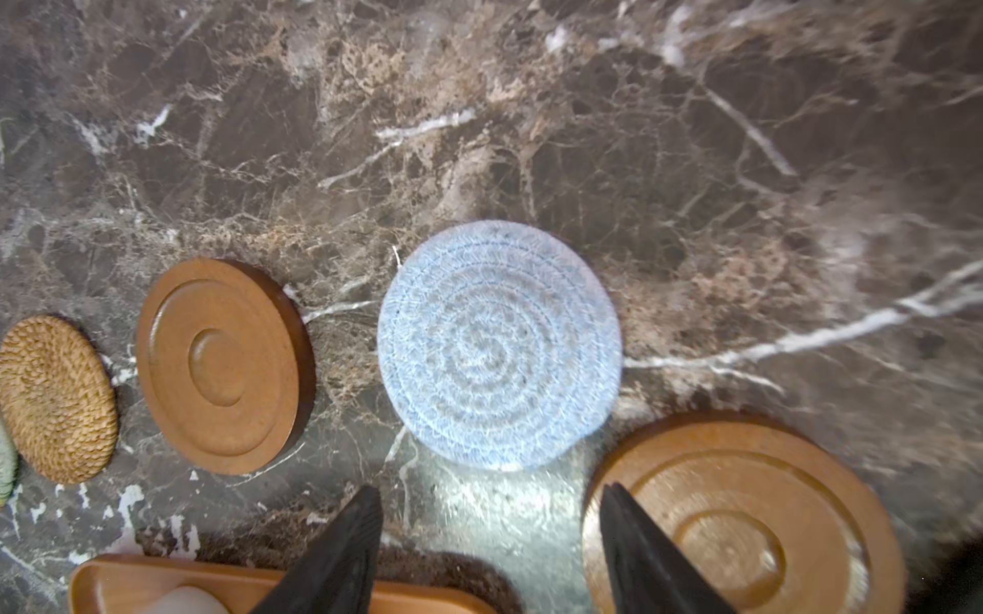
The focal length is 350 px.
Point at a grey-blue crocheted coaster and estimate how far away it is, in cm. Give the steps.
Position in the image: (499, 333)
Edge pixels: (425, 243), (569, 448)
Apparent span = sqrt((569 - 425)^2 + (448 - 243)^2) = 251 px
True span ≈ 10.4 cm
Depth = focal length * true span / apparent span = 350 * 10.4 / 251 = 14.5 cm
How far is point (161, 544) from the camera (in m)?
0.224
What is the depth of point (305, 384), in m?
0.174
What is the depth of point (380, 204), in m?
0.162
